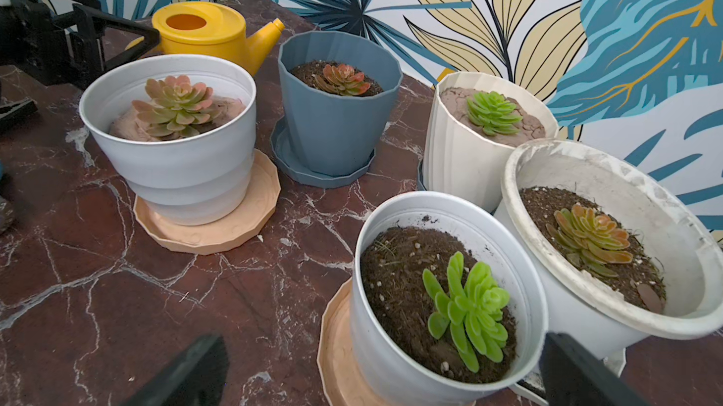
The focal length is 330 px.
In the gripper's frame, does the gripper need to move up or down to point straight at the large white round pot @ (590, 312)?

down

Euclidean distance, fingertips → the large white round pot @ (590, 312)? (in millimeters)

~186 millimeters

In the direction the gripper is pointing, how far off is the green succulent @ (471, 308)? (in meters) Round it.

~0.09 meters

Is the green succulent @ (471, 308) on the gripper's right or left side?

right

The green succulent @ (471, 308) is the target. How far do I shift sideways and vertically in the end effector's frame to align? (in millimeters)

54 millimeters right, 82 millimeters down

